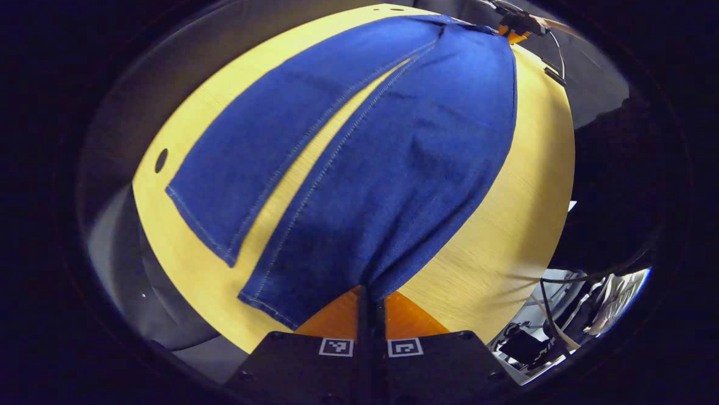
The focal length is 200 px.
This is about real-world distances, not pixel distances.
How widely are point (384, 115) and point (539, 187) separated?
209 mm

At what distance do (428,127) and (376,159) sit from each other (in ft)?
0.22

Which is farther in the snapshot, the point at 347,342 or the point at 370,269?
the point at 370,269

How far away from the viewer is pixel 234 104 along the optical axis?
209mm

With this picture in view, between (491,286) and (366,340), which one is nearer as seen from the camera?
(366,340)

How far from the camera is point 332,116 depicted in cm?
18.7

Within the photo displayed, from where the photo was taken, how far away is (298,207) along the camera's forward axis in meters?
0.17

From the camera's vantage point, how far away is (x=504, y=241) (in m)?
0.15

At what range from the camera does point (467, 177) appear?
0.534 feet

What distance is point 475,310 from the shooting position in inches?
5.70

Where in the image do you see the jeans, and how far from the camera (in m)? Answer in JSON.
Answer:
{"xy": [371, 160], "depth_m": 0.175}

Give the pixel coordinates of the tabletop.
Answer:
[506,234]

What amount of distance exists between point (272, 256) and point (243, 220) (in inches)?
2.04

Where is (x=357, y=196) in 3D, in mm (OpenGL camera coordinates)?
(-2, 6, -170)

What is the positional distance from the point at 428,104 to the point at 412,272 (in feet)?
0.64

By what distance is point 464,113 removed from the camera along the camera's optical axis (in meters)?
0.17

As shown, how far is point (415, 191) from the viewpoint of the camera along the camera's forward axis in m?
0.17

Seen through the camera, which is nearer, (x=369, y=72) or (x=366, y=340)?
(x=366, y=340)

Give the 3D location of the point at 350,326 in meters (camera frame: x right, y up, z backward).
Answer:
(-0.006, -0.073, -0.083)
